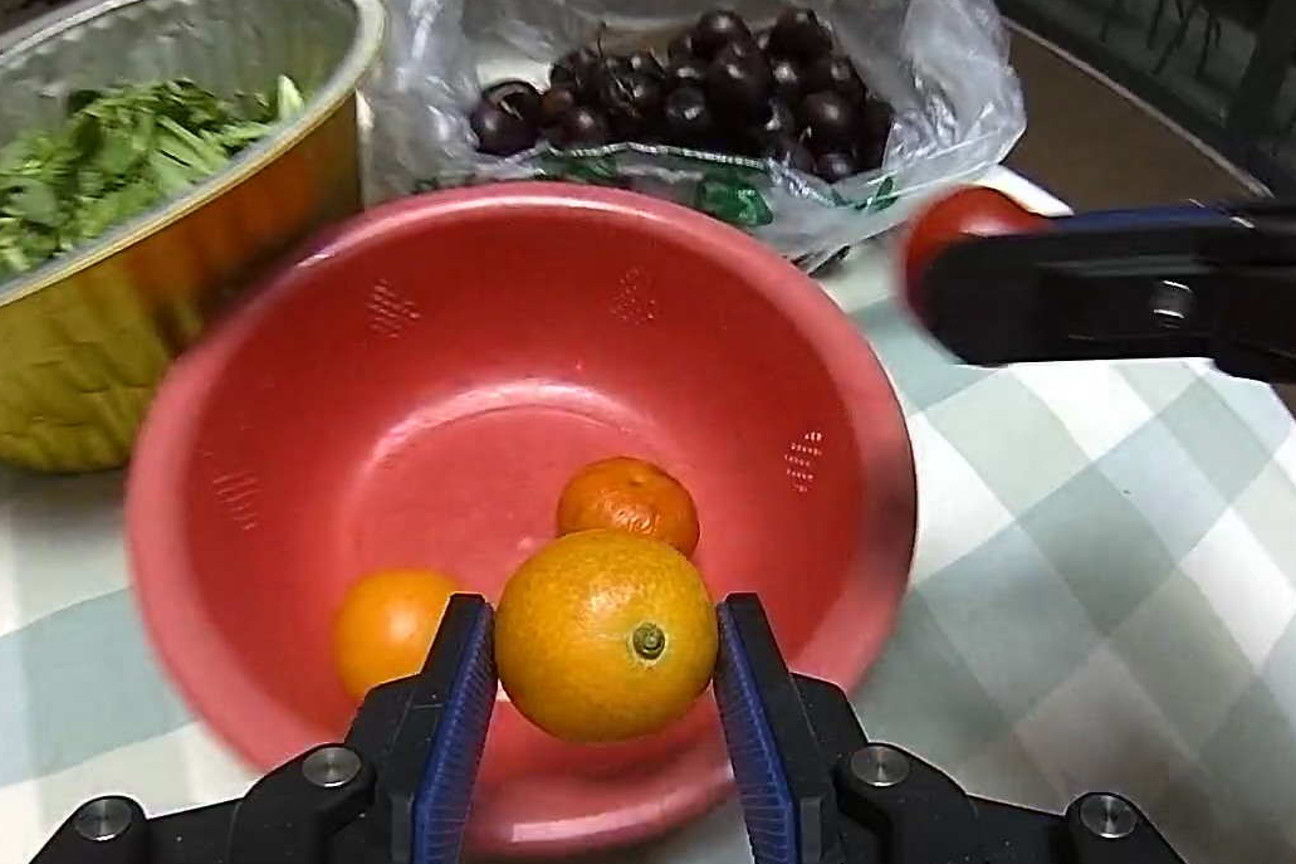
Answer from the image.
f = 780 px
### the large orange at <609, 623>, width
3.3cm

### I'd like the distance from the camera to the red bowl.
24.8cm

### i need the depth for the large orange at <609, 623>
10.8cm

